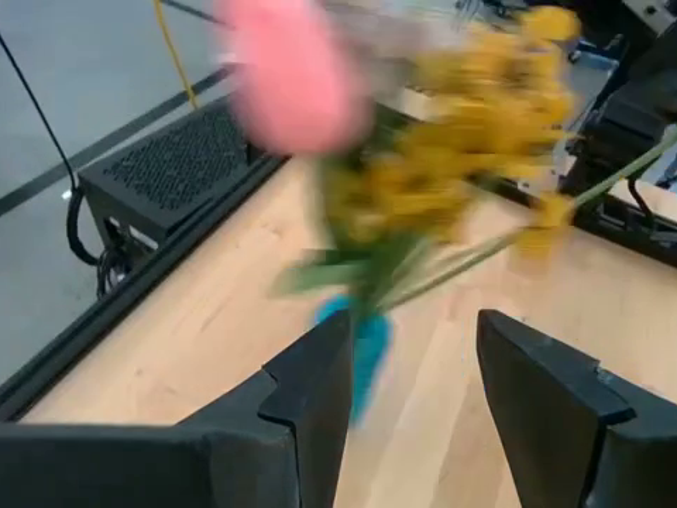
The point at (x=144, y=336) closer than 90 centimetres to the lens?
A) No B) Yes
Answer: B
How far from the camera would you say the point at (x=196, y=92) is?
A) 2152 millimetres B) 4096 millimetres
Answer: A
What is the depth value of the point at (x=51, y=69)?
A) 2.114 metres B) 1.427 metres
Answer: A
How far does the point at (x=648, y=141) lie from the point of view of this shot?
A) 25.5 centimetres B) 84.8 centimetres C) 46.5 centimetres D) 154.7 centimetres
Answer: C
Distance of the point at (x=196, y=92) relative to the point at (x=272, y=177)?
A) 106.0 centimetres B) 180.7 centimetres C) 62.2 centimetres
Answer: B
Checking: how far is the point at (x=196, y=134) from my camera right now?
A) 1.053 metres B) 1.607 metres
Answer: A
